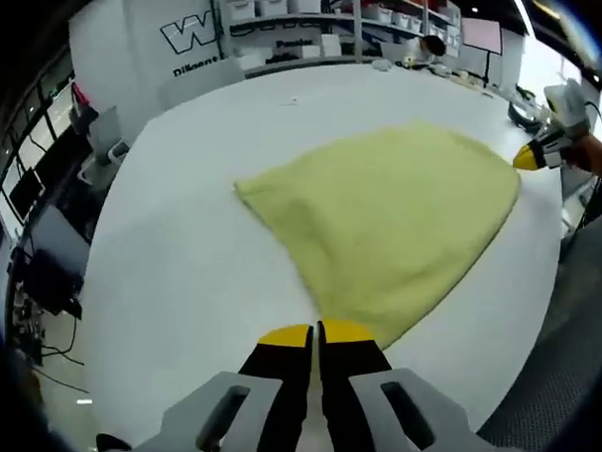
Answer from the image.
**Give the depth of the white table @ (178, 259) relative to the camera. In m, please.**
Depth: 0.178m.

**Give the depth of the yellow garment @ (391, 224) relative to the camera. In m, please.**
Depth: 0.174m.

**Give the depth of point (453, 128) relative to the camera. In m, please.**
Depth: 0.310m.

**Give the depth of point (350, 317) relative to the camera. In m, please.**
Depth: 0.129m.

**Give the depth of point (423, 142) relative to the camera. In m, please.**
Depth: 0.265m.

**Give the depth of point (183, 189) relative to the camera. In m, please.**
Depth: 0.252m.

